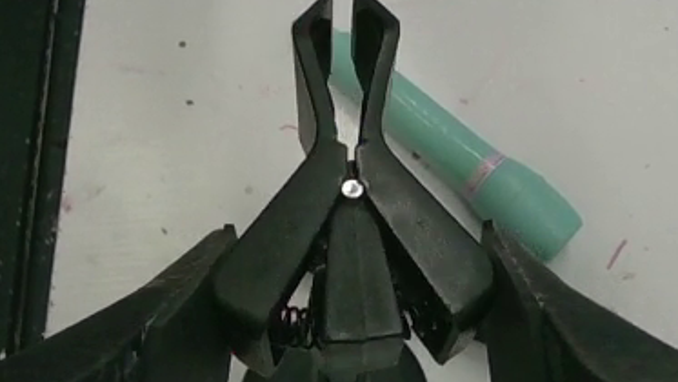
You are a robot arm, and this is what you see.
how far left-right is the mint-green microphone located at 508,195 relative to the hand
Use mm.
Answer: Right by 78 millimeters.
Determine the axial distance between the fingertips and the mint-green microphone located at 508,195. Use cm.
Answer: 17.6 centimeters.
